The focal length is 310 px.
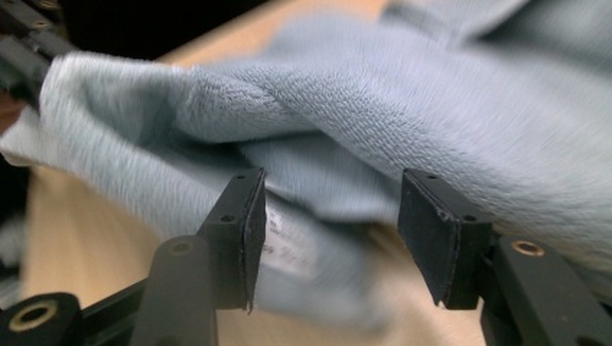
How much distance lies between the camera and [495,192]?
0.428 feet

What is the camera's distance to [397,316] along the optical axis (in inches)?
5.74

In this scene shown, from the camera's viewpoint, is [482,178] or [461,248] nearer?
[461,248]

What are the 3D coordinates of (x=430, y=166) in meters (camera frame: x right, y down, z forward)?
(0.057, -0.003, 0.144)

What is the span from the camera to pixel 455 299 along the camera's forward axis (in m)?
0.076

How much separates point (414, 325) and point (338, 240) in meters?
0.056

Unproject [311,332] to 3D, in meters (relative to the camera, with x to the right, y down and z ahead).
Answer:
(0.003, 0.075, 0.146)

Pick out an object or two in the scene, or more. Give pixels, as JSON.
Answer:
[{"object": "towel", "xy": [376, 101]}]

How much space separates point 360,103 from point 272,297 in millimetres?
103

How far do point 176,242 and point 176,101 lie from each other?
0.411 feet

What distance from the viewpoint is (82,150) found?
0.130m

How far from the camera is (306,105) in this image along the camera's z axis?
0.160 meters

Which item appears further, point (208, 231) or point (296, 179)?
point (296, 179)

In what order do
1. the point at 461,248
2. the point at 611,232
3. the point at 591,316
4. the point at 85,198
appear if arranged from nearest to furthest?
the point at 591,316 < the point at 461,248 < the point at 611,232 < the point at 85,198

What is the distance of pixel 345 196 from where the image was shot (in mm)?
175

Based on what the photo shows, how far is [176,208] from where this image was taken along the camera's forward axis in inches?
4.82

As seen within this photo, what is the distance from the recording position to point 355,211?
171 mm

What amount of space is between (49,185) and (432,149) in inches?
13.40
